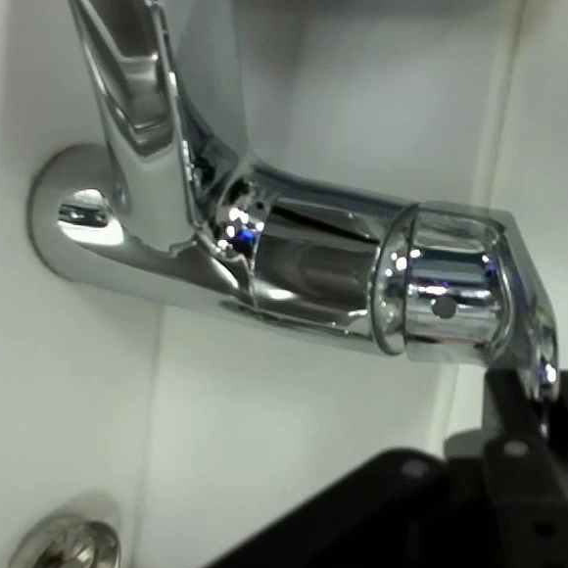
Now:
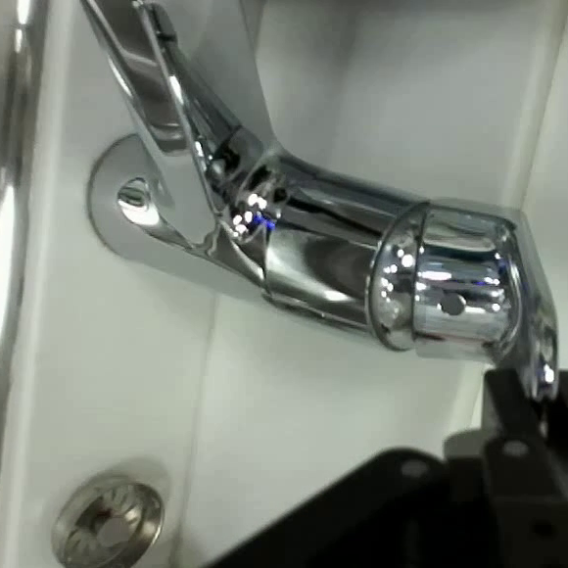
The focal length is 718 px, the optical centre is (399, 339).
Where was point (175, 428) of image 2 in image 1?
[126, 460]
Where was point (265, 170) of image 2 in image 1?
[243, 183]
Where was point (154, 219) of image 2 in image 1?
[113, 236]
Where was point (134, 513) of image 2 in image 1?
[87, 554]
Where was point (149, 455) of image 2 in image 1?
[99, 491]
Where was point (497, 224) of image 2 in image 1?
[486, 226]
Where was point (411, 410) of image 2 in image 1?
[384, 423]
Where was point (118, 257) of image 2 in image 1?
[62, 280]
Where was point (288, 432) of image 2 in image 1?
[252, 453]
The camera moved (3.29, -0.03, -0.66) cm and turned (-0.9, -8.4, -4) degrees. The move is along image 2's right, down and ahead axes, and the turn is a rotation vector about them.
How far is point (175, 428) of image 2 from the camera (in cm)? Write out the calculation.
Match in image 1: (126, 460)
Lens distortion: small
With the camera's turn undone = (126, 460) rotated by (0.9, 8.4, 4) degrees = (234, 429)
Disparity in x = 234 - 175 = 59 px
Pixels from centre = 234 - 399 = -165 px
Depth = (focal length · move right - pixels from centre · move ahead) / disparity = (718 · 3.29 - (-165) · (-0.66)) / 59 = (2362.22 - 108.9) / 59 = 2253.32 / 59 = 38.2 cm
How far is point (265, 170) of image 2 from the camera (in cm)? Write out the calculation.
Match in image 1: (243, 183)
Lens distortion: small
With the camera's turn undone = (243, 183) rotated by (0.9, 8.4, 4) degrees = (362, 168)
Disparity in x = 362 - 265 = 97 px
Pixels from centre = 362 - 399 = -37 px
Depth = (focal length · move right - pixels from centre · move ahead) / disparity = (718 · 3.29 - (-37) · (-0.66)) / 97 = (2362.22 - 24.42) / 97 = 2337.8 / 97 = 24.1 cm
